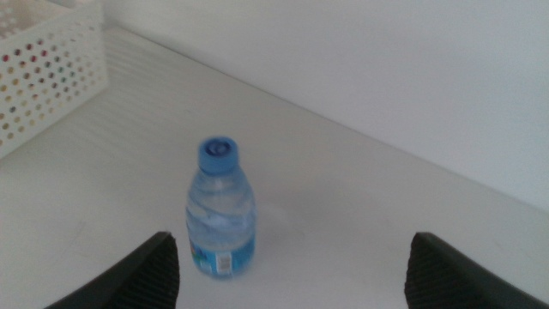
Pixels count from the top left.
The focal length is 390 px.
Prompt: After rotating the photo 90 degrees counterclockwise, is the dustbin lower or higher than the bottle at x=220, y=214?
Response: lower

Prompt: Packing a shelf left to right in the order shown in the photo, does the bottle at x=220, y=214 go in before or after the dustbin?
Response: after

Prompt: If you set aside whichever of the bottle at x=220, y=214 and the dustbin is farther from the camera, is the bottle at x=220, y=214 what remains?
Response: yes

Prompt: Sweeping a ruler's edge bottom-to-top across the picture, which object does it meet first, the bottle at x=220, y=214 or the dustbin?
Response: the bottle

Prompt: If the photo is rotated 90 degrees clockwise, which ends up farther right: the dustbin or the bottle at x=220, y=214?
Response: the dustbin

